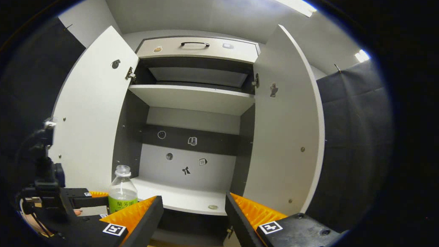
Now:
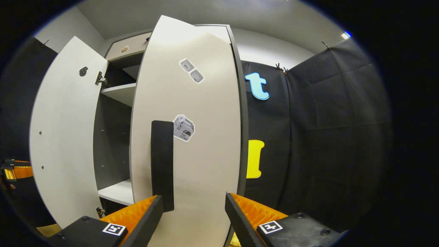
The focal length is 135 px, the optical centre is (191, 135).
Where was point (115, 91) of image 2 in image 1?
[142, 89]
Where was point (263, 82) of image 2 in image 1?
hidden
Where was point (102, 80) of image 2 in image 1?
[132, 75]
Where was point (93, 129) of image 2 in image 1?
[116, 123]
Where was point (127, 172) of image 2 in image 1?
[137, 170]
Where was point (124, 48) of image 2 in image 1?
[157, 47]
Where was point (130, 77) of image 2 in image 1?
[153, 77]
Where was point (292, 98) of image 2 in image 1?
hidden
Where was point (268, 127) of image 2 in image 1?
hidden
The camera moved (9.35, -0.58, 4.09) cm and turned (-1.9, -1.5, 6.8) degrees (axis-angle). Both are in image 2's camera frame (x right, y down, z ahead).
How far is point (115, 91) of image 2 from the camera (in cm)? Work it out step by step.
Match in image 1: (142, 89)
Lens distortion: too large to triangulate
Depth by eye ≈ 43.0 cm
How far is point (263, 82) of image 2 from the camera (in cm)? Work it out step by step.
Match in image 1: hidden, so can't triangulate
Depth by eye ≈ 91.1 cm
